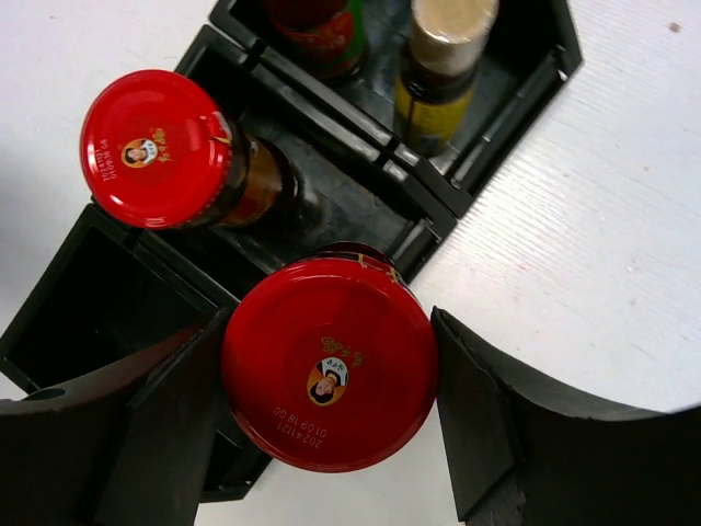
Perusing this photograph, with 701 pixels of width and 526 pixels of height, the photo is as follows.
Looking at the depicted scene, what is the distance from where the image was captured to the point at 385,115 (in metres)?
0.298

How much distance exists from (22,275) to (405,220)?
1.009 ft

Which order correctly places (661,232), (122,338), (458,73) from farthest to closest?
1. (122,338)
2. (661,232)
3. (458,73)

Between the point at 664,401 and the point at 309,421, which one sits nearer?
the point at 309,421

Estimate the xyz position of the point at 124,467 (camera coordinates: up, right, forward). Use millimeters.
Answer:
(-34, -39, 73)

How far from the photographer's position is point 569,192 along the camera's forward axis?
0.944 ft

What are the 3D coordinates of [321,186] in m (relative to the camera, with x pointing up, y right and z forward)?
(0.059, -0.021, 0.306)

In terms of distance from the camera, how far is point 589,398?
0.246ft

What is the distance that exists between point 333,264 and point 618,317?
0.835 ft

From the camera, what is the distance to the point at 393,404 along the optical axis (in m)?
0.124

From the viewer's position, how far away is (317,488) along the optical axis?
1.064 ft

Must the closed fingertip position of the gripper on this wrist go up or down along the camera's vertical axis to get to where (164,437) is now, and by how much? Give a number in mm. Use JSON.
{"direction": "down", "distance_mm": 19}

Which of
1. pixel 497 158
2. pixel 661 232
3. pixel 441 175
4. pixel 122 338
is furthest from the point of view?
pixel 122 338

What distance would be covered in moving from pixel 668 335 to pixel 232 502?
34.0cm

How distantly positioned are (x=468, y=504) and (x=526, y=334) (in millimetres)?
224

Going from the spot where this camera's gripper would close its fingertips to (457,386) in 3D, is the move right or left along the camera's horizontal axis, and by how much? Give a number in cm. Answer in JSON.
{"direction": "right", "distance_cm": 3.2}

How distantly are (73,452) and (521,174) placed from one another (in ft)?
0.959

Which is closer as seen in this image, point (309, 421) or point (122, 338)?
point (309, 421)

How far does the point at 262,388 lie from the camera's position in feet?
0.406

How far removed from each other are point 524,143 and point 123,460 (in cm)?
29.2

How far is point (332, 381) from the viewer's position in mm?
124

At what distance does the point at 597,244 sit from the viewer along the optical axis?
0.944 ft

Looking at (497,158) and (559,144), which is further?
(559,144)

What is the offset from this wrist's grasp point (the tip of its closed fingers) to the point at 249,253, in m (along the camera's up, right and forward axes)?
(0.028, -0.068, 0.166)

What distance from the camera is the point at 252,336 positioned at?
122 mm

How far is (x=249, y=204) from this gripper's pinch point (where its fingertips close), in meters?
0.107

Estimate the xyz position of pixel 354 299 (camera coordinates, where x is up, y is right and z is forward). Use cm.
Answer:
(-0.8, 0.1, 12.0)
